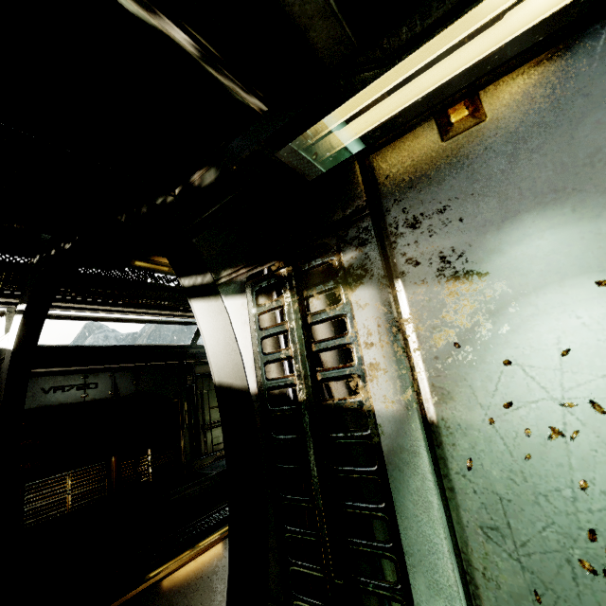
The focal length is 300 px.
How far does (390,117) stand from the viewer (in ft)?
3.78

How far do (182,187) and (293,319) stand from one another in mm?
1327

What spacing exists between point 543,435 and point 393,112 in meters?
1.13

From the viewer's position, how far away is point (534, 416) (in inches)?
34.0

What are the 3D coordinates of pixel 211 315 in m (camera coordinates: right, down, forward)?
(-0.52, 0.07, 1.73)

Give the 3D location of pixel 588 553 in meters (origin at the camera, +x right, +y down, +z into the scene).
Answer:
(0.73, 0.64, 0.77)

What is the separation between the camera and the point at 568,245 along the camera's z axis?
86cm

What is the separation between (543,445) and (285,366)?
95 centimetres

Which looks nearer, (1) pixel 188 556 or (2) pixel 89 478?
(1) pixel 188 556

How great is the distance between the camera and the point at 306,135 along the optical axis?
113 cm

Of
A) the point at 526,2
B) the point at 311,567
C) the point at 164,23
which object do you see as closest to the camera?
the point at 526,2

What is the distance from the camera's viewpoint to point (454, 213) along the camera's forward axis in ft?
3.42

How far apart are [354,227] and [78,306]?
18.7ft

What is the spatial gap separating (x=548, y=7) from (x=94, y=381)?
804 cm

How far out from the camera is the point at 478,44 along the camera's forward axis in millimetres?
906

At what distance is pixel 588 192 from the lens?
0.84 meters

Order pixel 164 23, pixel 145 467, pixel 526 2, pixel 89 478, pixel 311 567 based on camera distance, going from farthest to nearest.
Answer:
pixel 145 467, pixel 89 478, pixel 311 567, pixel 164 23, pixel 526 2

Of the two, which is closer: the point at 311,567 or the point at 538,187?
the point at 538,187

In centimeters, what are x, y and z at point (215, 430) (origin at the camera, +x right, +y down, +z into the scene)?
(-245, 357, 849)

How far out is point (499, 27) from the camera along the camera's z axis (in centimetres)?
87

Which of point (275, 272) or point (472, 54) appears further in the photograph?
point (275, 272)

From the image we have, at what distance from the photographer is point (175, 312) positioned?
6590mm

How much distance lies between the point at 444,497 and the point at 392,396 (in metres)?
0.34
